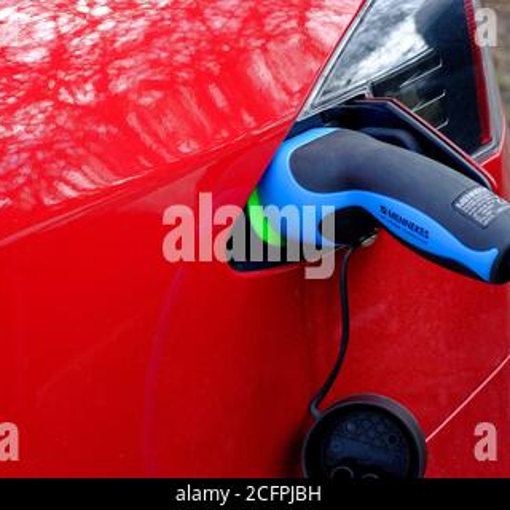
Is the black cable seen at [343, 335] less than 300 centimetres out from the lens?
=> yes
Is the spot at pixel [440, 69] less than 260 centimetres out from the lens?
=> yes
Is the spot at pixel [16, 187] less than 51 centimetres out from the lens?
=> no
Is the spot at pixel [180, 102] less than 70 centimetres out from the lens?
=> no
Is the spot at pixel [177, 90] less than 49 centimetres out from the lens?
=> no
